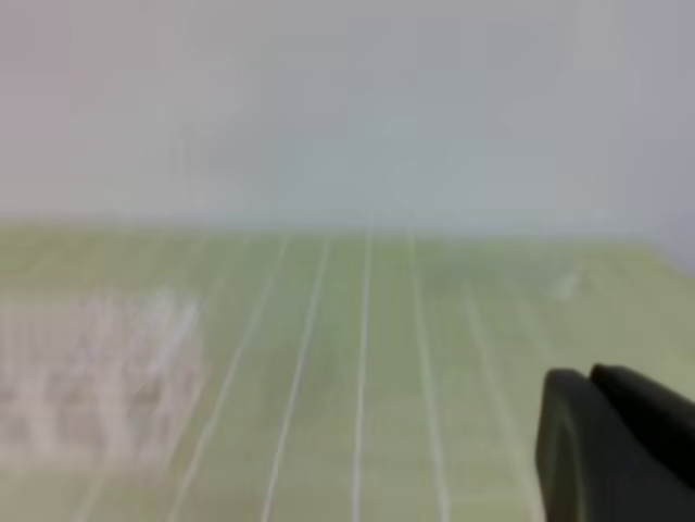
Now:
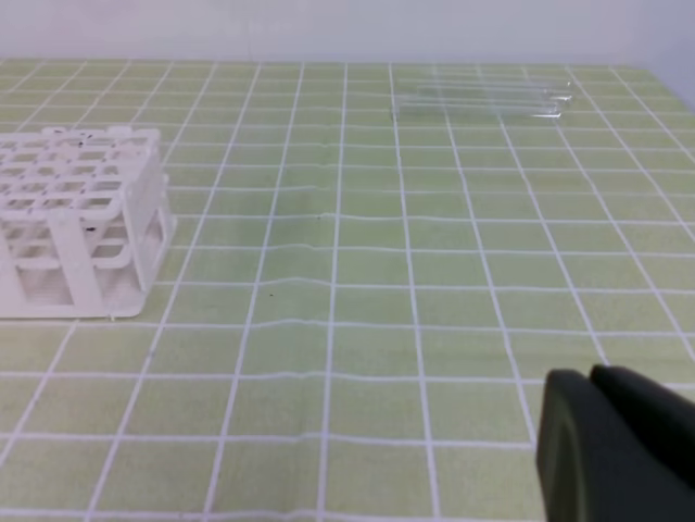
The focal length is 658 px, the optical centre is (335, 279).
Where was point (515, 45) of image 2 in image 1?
[528, 222]
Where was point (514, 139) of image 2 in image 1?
[529, 314]
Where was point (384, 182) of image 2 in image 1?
[405, 353]
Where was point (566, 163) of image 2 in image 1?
[581, 341]
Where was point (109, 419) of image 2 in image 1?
out of view
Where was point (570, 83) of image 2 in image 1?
[582, 260]
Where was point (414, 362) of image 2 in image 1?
out of view
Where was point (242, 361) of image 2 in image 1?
out of view
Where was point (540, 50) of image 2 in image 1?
[551, 227]
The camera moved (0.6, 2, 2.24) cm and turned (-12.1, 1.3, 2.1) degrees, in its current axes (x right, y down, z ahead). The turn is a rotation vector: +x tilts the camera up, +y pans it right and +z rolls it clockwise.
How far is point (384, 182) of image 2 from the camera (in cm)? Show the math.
Match in image 1: (405, 353)
Lens distortion: small
With the camera's turn undone = (405, 353) rotated by (12.1, -1.3, -2.1) degrees = (390, 211)
Parallax in y = 211 - 182 = 29 px
Pixels from centre = 211 - 279 = -68 px
Depth = (focal length * move down - pixels from centre * move ahead) / parallax = (658 * 2 - (-68) * 2.24) / 29 = (1316 - (-152.32)) / 29 = 1468.32 / 29 = 50.6 cm
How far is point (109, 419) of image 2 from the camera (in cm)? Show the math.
Match in image 1: out of view, so can't triangulate
Depth by eye: about 31.1 cm
